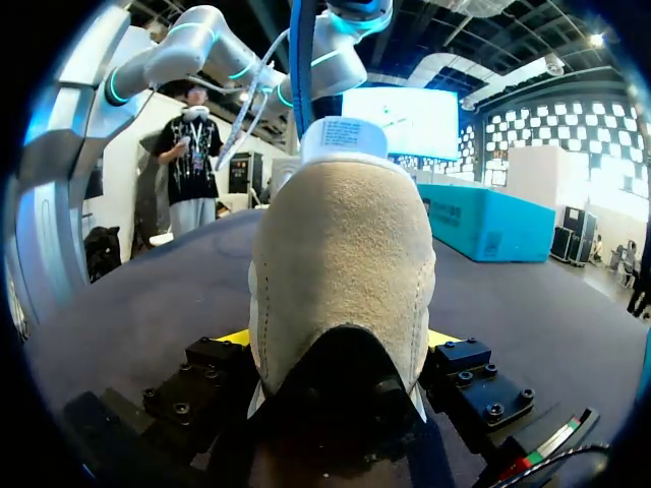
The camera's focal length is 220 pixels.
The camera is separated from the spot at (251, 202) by 4055 mm.
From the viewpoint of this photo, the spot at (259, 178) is 4412 mm away.
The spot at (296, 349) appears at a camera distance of 69 mm.
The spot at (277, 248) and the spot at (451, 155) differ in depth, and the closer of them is the spot at (277, 248).
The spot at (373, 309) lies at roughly 71 mm from the camera.
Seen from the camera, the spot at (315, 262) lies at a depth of 73 mm.
